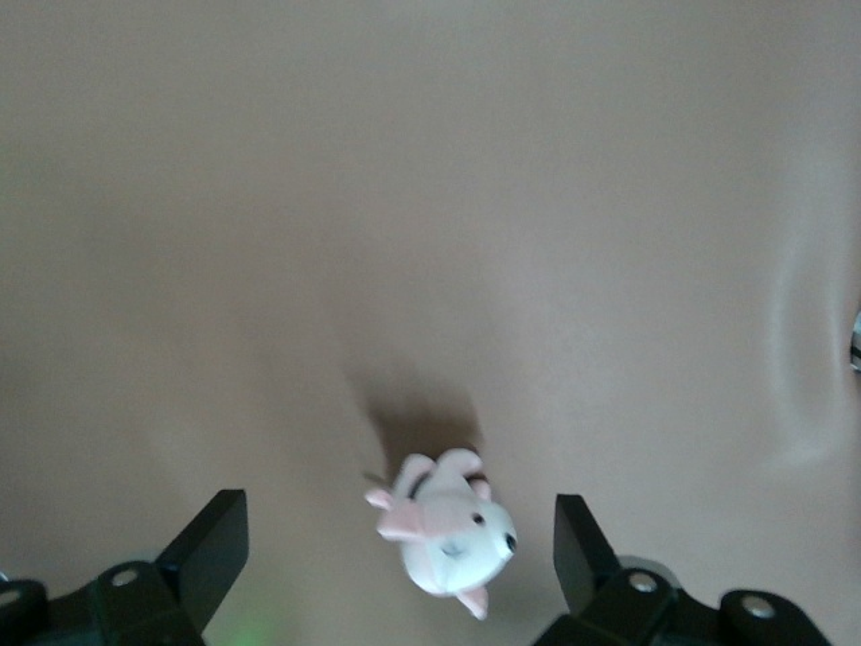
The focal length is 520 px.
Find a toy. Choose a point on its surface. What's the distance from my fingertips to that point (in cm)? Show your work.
Where the fingertips would meet: pixel (401, 526), depth ≈ 16.4 cm
Toy: pixel (455, 537), depth ≈ 47.9 cm
Forward = object depth - fingertip depth = 47.9 - 16.4 = 31.5 cm
Right of the fingertips ≈ 2.9 cm
Down from the fingertips ≈ 13.0 cm
Straight-line distance = sqrt(forward^2 + right^2 + down^2) = sqrt(31.5^2 + 2.9^2 + 13.0^2) = 34.2 cm
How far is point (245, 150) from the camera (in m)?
0.478
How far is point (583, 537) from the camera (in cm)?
12.6
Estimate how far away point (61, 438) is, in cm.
62.4
